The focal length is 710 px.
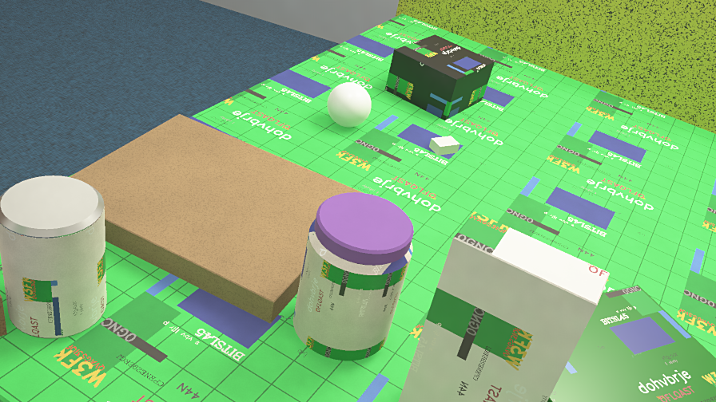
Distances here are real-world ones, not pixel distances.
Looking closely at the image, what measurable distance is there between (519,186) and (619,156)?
0.209 metres

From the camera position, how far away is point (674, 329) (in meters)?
0.618

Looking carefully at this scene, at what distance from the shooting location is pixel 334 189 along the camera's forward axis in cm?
74.9

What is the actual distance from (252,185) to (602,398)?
0.388 metres

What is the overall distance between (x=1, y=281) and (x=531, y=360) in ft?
1.422

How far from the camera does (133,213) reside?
65.6 centimetres

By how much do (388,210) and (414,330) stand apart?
13.1 cm

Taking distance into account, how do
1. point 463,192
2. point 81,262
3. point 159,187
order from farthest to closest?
point 463,192 > point 159,187 > point 81,262

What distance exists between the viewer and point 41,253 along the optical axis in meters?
0.500

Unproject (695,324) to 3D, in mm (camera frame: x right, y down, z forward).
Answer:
(343, 125, 719)

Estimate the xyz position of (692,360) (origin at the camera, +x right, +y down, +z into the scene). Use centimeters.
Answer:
(27.9, 13.3, 59.0)

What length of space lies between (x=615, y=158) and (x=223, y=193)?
57.0 centimetres

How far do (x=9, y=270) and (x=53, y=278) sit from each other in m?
0.034

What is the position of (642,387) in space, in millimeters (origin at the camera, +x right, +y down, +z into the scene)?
(223, 146, 554)

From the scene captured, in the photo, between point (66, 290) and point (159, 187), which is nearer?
point (66, 290)

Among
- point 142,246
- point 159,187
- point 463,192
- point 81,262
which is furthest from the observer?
point 463,192

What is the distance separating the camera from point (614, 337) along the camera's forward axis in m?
0.595

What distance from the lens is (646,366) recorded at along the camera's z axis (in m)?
0.574

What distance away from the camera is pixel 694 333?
0.707 meters

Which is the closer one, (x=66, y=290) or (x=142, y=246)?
(x=66, y=290)

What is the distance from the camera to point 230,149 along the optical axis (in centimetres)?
77.5

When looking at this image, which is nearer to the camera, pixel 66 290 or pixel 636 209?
pixel 66 290

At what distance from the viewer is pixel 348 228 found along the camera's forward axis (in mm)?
540
